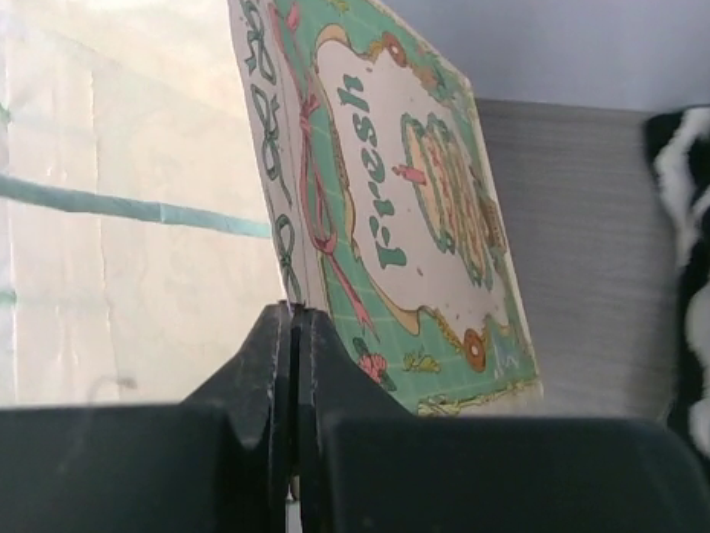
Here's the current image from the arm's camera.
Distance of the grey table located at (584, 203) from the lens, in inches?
Looks like 19.0 in.
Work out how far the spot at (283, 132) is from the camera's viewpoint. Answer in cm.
15.8 cm or so.
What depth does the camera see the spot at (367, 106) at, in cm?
It's roughly 21.6 cm from the lens.
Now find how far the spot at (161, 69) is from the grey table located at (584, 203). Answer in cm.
The distance is about 34.4 cm.
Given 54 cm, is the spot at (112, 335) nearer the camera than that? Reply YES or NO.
YES
